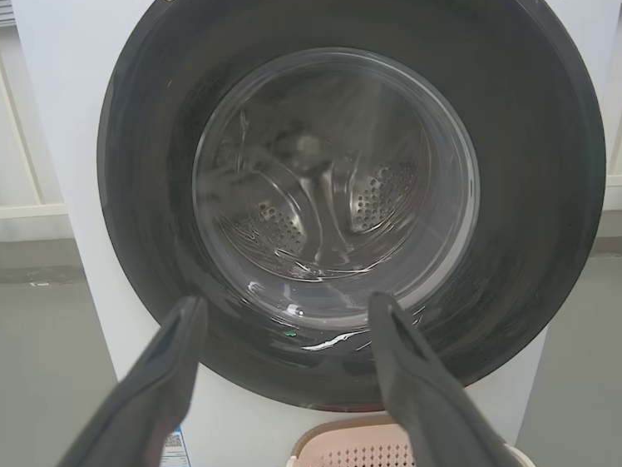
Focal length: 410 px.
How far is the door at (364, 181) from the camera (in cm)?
39.6
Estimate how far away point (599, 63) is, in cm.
40.4
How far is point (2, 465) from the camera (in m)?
0.695
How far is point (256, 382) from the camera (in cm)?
51.2
